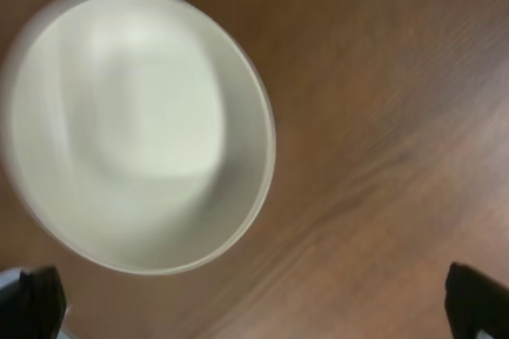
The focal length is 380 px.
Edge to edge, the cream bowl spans 25.1 centimetres.
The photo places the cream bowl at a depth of 31.7 centimetres.
